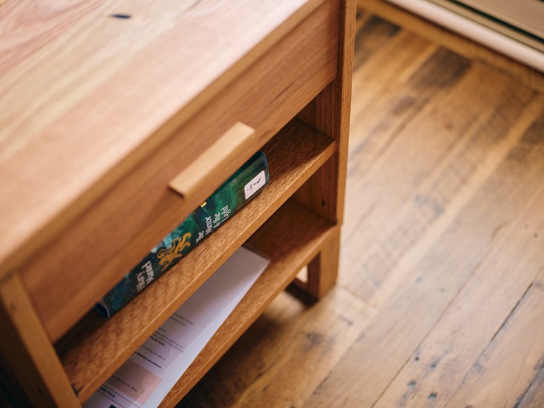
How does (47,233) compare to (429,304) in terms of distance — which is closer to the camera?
(47,233)

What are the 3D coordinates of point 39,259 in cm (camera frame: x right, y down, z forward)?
(-20, 5, 58)

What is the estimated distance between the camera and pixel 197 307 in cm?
100

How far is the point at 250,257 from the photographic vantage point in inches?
41.9

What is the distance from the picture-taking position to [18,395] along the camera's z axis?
0.89 meters

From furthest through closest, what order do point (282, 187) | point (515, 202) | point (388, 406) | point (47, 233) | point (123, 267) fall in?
point (515, 202)
point (388, 406)
point (282, 187)
point (123, 267)
point (47, 233)

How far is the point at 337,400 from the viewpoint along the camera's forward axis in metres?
1.14

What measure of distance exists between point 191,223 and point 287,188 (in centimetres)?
15

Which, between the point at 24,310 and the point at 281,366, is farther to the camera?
the point at 281,366

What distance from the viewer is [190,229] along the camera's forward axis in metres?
0.81

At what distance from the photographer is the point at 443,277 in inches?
50.2

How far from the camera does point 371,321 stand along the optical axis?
123 cm

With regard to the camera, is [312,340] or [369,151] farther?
[369,151]

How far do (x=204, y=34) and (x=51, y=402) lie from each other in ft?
1.41

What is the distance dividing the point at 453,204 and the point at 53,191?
0.97 meters

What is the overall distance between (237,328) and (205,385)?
0.23 meters

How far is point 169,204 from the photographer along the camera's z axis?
702 mm

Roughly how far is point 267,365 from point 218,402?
0.11 meters

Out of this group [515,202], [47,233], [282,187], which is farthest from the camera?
[515,202]

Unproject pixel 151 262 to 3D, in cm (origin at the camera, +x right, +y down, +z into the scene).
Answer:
(-14, 7, 79)

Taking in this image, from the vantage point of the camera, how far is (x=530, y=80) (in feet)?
5.07

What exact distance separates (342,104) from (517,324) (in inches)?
22.9

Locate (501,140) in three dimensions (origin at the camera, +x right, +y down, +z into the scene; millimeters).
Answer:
(500, -139, 1458)
